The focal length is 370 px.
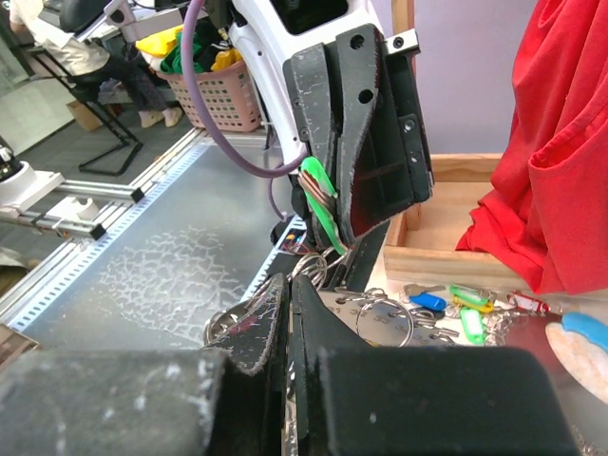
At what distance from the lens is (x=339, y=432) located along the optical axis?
0.100 ft

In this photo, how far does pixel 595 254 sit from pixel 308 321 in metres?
0.374

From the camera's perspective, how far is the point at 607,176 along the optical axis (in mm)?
296

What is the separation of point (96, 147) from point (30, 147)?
0.791 m

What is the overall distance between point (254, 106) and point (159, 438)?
37.28 inches

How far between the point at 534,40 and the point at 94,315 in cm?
69.3

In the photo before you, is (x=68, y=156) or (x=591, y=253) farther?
(x=68, y=156)

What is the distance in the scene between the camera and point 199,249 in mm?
654

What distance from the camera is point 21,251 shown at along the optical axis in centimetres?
82.0

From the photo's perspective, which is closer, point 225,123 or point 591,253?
point 591,253

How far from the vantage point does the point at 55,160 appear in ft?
10.458

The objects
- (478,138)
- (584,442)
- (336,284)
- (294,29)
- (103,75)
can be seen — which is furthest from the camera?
(103,75)

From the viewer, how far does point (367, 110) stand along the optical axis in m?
0.181

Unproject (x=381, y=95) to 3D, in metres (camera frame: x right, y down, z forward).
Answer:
(0.041, -0.072, 0.196)

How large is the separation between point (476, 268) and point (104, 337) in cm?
53.2

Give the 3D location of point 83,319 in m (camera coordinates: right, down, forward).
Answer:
(-0.352, 0.141, 0.589)

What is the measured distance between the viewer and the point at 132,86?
2979 mm

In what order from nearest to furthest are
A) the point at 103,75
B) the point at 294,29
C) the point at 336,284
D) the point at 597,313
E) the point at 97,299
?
the point at 294,29 < the point at 597,313 < the point at 336,284 < the point at 97,299 < the point at 103,75

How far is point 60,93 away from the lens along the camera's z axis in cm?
357.3

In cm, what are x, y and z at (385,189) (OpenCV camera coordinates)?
(4.5, -2.3, 20.8)

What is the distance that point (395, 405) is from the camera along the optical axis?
0.031 m

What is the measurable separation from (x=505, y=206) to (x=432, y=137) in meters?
0.320

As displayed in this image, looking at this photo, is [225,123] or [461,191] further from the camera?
[225,123]
